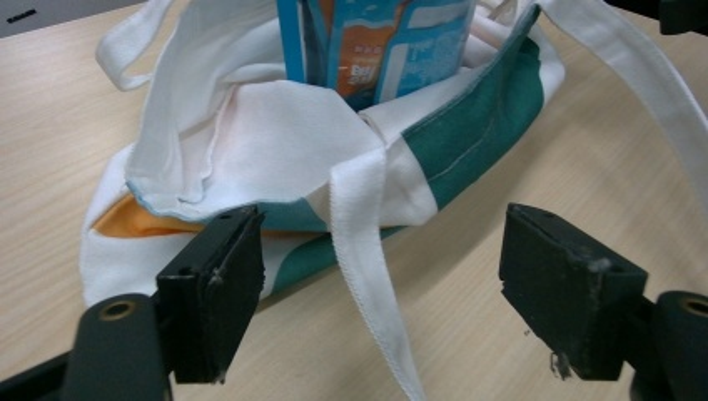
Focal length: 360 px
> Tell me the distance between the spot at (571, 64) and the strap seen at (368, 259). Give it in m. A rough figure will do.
about 0.34 meters
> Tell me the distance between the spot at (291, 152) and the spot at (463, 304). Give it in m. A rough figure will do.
about 0.11 meters
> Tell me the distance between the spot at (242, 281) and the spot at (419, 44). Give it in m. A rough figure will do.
about 0.15 meters
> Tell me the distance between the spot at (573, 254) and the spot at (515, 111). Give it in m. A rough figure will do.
about 0.14 meters
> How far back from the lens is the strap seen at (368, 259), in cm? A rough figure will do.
about 13 centimeters
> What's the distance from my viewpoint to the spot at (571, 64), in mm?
about 350 millimeters
